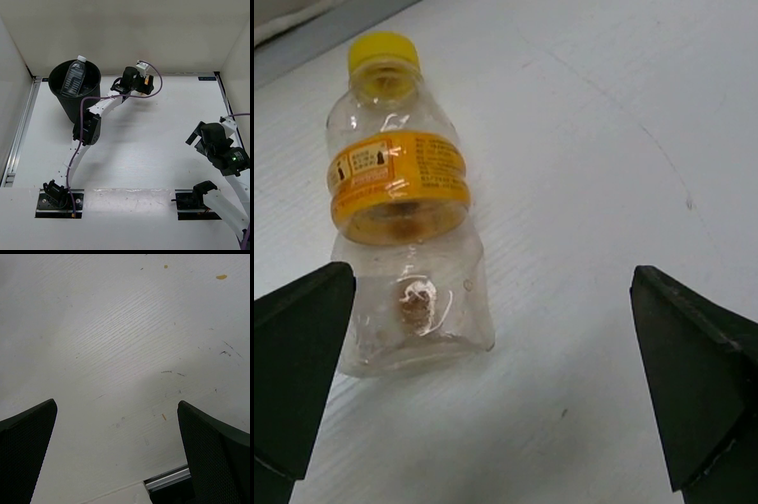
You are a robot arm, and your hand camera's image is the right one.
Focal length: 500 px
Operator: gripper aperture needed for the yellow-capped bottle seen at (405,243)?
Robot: About 5.5cm.
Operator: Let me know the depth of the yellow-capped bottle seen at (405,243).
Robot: About 21.0cm.
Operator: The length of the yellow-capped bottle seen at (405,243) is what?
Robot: About 15.0cm.
